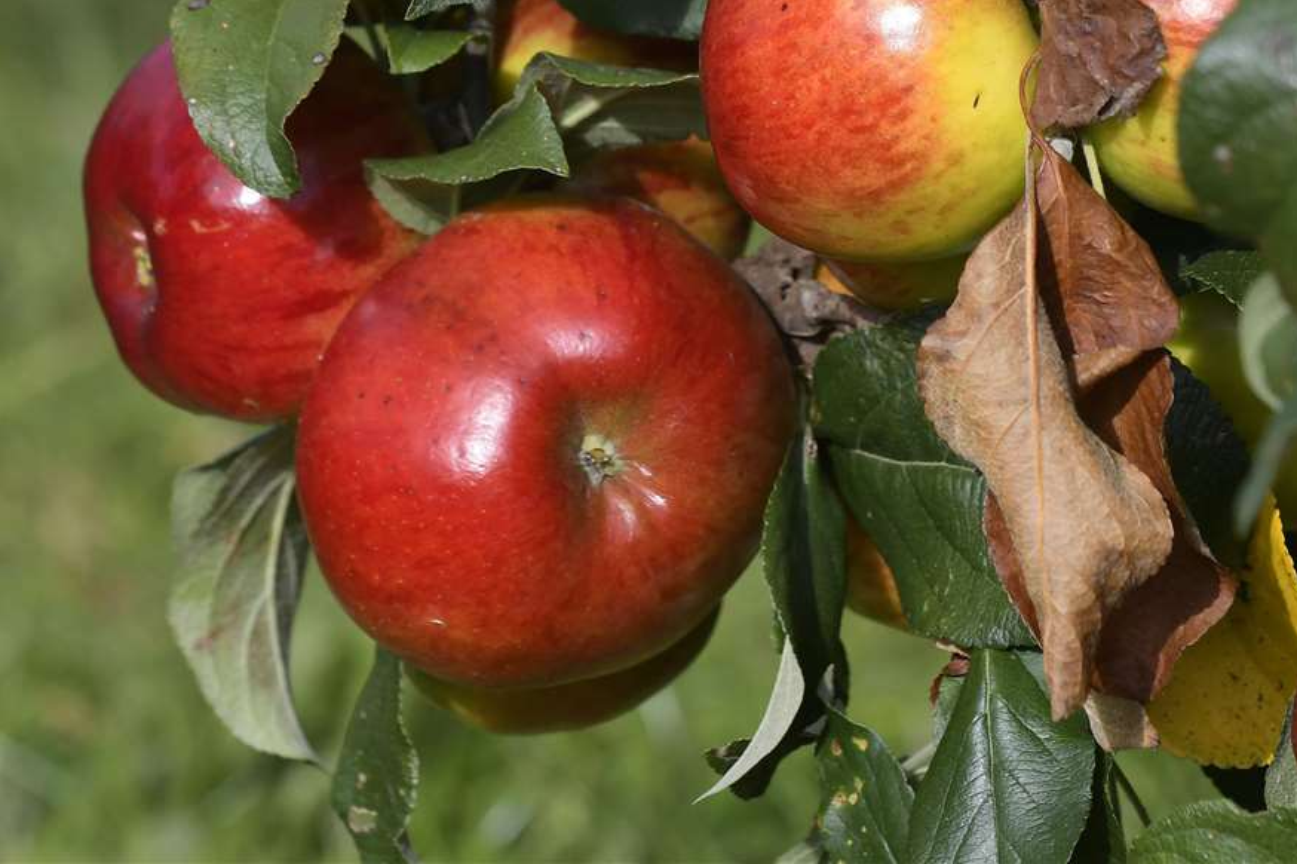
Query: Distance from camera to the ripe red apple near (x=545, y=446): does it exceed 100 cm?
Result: nope
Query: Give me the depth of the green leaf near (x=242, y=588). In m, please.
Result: 0.613
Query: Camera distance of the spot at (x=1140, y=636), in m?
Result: 0.506
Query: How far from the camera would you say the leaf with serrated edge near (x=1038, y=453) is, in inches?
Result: 19.3
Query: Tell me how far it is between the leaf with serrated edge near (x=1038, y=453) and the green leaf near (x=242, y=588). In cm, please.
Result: 18.5
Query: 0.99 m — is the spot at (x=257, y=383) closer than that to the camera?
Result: yep
